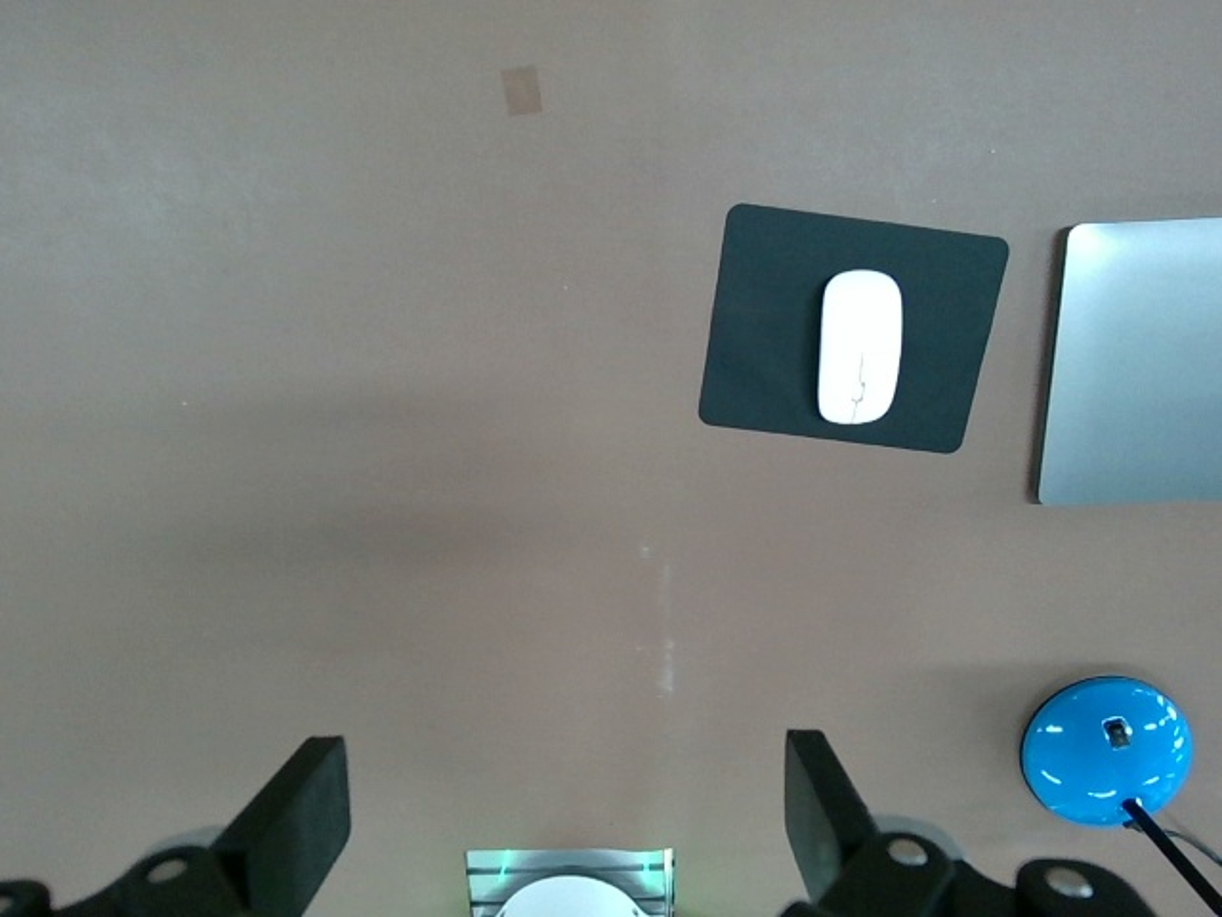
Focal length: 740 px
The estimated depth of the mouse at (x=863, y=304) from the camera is 52.8 centimetres.
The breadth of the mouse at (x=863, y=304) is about 5.8 centimetres.
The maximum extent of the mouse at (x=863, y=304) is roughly 11.1 centimetres.
